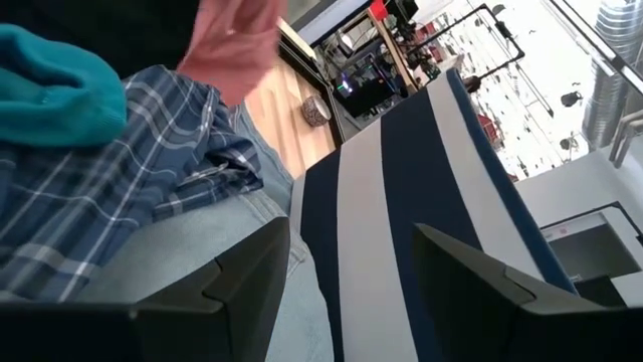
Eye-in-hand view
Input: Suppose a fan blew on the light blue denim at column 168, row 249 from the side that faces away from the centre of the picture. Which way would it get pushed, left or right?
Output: Right
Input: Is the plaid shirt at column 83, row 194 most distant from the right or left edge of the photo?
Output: Right
